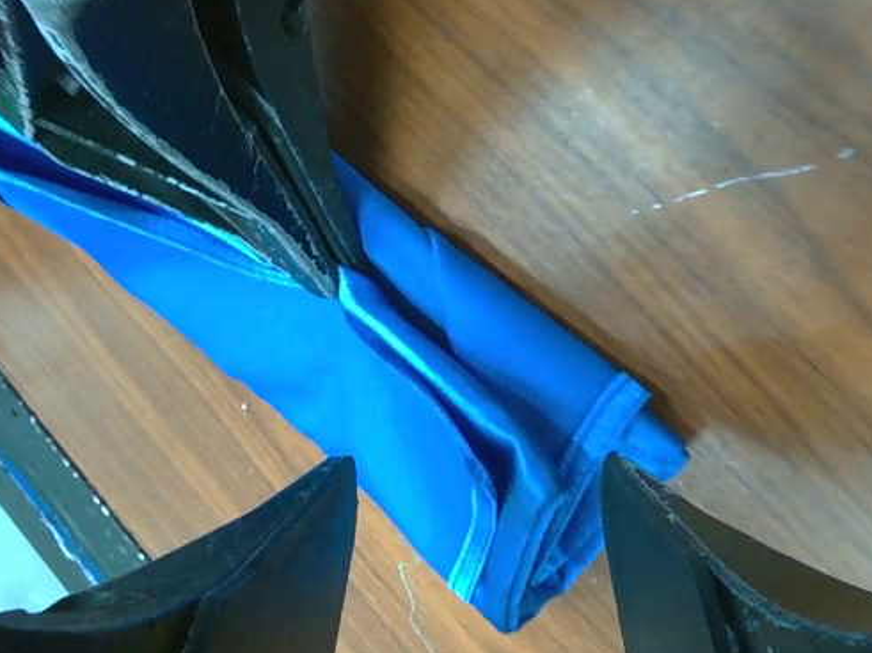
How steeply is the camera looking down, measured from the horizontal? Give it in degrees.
49 deg

